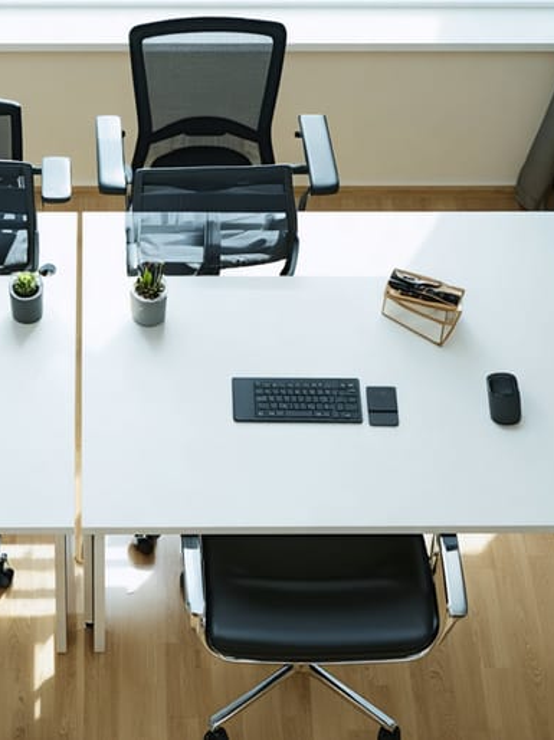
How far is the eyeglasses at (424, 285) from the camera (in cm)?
331.2
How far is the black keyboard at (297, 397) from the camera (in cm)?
318.4
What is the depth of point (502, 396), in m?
3.129
